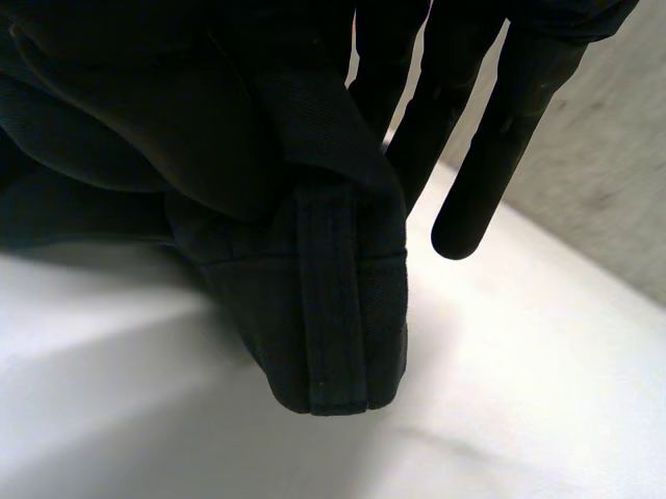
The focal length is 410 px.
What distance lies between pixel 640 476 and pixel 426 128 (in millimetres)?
187

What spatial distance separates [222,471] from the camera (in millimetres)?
109

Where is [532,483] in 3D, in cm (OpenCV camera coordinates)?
(7.6, 8.9, 15.2)

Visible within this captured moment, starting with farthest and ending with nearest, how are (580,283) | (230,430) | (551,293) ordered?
(580,283), (551,293), (230,430)

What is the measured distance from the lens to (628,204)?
518 mm

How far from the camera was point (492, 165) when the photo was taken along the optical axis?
12.5 centimetres

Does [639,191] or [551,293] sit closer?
[551,293]

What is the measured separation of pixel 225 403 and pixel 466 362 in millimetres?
124

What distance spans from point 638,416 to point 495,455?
0.137 metres

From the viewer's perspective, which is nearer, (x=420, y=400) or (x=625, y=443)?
(x=420, y=400)

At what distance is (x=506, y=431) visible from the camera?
0.557 ft

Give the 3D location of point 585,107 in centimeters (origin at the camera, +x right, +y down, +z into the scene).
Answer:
(33.4, -18.1, 53.1)

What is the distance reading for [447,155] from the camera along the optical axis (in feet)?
2.119

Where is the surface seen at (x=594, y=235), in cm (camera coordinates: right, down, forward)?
(35.5, -1.4, 54.4)

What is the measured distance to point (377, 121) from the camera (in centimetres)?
14.7

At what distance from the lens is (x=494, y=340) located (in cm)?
22.9

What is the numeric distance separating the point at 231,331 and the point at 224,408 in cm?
2.9

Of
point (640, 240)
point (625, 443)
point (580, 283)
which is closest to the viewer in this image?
point (625, 443)

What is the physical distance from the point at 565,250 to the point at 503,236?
16.4cm

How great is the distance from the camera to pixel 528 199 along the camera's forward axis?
0.587 meters

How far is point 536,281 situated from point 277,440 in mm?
302

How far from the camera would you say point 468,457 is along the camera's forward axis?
0.488 feet
